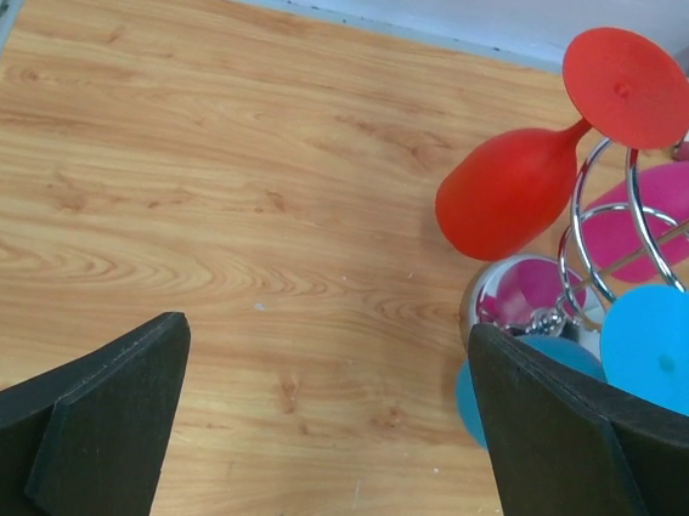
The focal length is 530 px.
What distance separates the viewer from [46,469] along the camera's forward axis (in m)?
0.076

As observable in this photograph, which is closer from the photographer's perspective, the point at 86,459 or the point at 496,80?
the point at 86,459

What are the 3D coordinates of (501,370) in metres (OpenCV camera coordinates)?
(0.037, 0.027, 0.124)

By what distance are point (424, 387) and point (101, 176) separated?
34.8 centimetres

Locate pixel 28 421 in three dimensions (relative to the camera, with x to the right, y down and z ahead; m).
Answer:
(-0.045, 0.024, 0.073)

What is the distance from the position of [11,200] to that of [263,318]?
242 millimetres

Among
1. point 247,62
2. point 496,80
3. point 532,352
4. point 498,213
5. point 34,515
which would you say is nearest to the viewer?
point 34,515

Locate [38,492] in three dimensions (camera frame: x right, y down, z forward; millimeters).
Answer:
(-45, 34, 74)

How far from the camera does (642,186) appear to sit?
16.42 inches

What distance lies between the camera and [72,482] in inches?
3.31

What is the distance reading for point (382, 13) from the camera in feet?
2.051

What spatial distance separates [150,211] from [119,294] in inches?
3.19

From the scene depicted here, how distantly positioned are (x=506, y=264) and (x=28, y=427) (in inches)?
18.39

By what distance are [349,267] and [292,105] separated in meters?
0.187

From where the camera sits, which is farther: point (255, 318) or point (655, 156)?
point (655, 156)

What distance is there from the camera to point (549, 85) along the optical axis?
632mm

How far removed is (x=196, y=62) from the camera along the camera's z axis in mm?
540

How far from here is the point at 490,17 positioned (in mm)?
620

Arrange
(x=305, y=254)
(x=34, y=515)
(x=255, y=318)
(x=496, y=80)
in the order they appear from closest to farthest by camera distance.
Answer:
(x=34, y=515)
(x=255, y=318)
(x=305, y=254)
(x=496, y=80)

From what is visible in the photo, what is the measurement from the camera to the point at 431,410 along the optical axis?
1.489 ft

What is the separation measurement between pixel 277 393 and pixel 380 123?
301mm

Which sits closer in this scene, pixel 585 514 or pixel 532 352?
pixel 585 514

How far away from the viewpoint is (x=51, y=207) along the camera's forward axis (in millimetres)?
452
